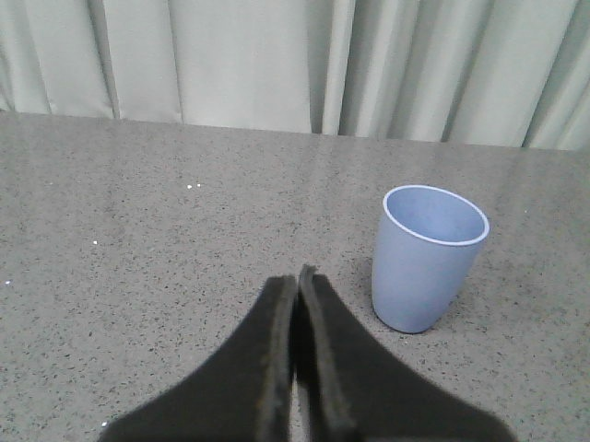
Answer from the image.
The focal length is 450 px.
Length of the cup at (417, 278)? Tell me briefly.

11.8 cm, roughly.

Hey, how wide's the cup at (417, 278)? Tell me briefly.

Just about 7.0 cm.

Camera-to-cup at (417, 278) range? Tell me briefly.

Looks like 33.0 cm.

